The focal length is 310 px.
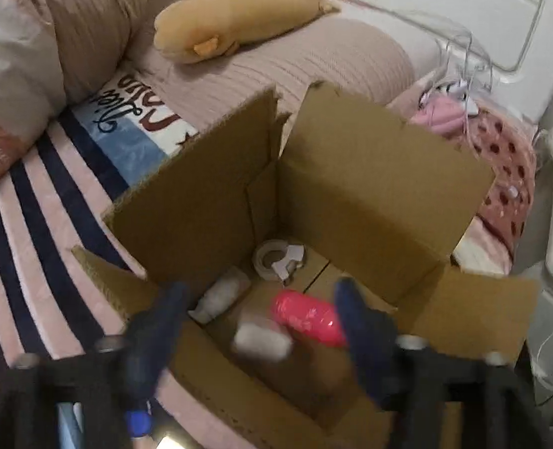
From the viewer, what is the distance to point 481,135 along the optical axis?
403 millimetres

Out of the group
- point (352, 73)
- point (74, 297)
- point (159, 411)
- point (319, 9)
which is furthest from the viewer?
point (319, 9)

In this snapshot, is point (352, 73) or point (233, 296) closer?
point (233, 296)

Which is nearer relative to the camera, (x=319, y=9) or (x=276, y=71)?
(x=276, y=71)

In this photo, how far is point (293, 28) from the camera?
408 mm

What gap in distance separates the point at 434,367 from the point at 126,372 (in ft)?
0.267

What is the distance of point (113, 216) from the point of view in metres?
0.134

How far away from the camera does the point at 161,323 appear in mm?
88

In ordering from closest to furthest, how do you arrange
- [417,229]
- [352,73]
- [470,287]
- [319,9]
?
[470,287], [417,229], [352,73], [319,9]

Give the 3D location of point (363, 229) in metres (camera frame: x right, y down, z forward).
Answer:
(0.068, 0.005, 0.234)

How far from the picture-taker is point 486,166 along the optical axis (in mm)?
166

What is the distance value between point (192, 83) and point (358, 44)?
24.8cm

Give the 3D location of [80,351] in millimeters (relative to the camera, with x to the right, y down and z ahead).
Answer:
(-198, 135, 247)

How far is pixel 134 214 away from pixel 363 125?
15.7cm

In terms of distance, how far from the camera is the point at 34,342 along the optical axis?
24.3 centimetres

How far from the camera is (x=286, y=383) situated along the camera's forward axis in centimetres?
24.7

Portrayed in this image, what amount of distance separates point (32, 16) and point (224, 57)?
30.6 centimetres

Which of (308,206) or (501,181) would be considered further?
(501,181)

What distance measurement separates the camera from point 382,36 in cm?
37.3

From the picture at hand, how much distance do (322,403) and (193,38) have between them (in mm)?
446

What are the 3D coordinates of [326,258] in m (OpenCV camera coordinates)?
(0.050, 0.034, 0.305)

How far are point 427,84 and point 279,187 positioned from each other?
325 mm

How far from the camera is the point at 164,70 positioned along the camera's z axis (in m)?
0.446
